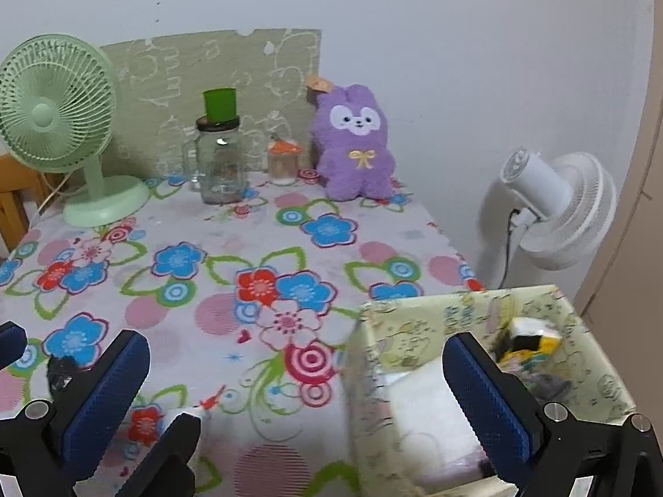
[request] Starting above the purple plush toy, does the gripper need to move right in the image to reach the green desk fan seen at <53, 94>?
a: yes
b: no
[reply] b
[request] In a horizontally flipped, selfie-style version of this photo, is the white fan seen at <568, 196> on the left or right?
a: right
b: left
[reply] b
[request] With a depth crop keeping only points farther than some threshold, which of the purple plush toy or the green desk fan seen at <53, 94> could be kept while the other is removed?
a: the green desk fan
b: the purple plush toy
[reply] b
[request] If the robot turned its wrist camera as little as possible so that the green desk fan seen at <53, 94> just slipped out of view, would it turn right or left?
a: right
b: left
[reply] a
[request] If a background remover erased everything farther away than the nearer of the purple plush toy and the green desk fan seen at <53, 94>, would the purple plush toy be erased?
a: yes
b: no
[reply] a
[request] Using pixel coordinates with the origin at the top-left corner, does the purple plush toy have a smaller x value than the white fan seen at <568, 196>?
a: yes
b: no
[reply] a
